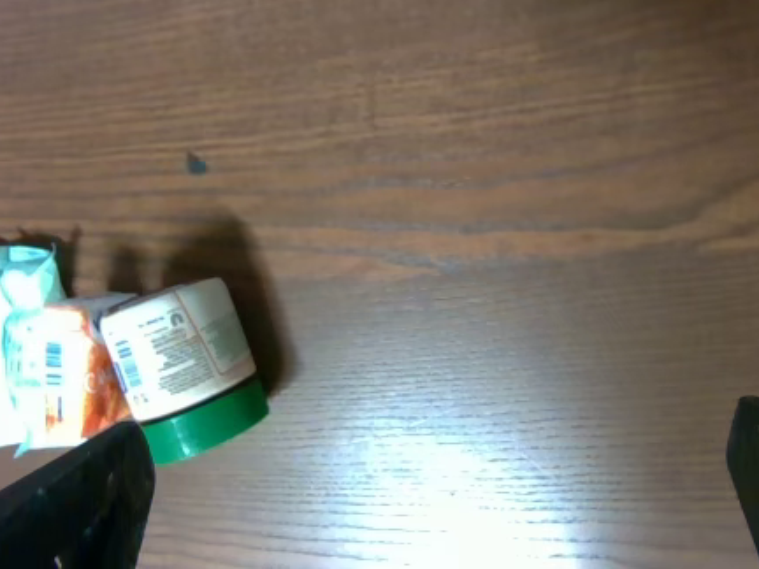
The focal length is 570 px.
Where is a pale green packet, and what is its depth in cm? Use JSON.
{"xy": [6, 276], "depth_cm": 34.1}
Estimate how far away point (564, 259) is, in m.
0.310
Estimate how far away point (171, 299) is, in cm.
28.2
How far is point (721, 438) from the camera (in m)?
0.302
